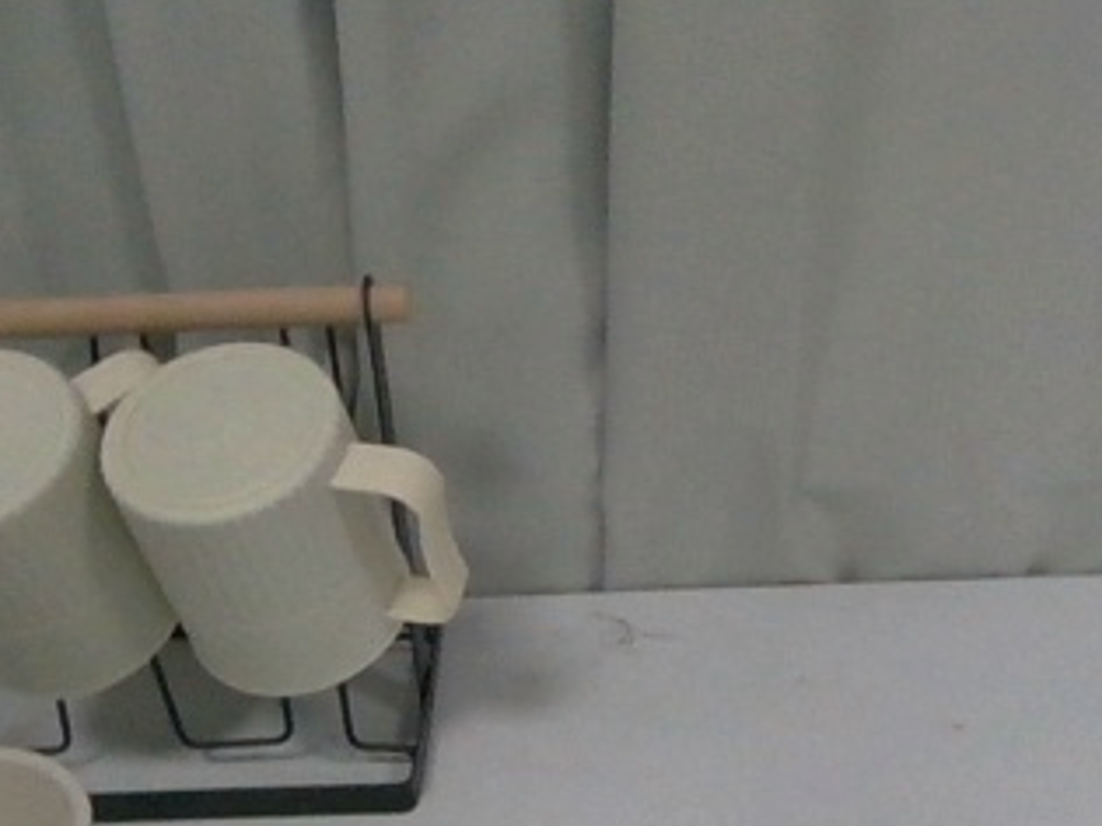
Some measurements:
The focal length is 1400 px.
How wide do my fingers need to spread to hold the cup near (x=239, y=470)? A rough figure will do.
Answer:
~8cm
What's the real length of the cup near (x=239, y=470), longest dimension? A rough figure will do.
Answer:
~12cm
